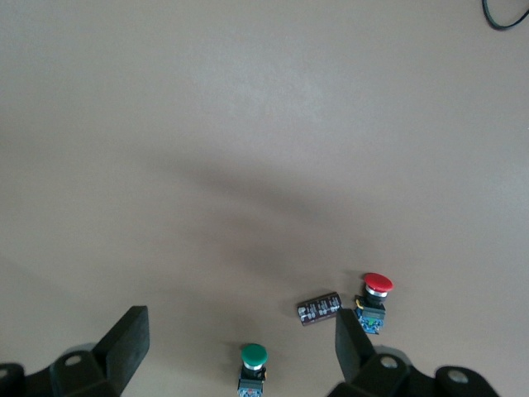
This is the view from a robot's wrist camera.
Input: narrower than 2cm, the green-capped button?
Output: nope
